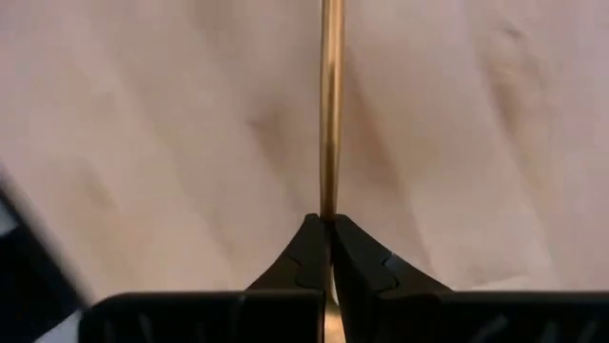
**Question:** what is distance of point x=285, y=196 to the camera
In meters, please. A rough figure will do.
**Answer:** 0.14 m

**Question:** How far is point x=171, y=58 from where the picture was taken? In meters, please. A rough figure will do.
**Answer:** 0.13 m

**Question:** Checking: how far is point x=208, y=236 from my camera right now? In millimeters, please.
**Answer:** 158 mm

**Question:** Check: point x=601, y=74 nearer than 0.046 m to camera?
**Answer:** No

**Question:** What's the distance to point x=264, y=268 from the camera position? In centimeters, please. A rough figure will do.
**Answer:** 16 cm

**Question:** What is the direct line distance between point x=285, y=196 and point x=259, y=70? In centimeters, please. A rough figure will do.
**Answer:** 6 cm

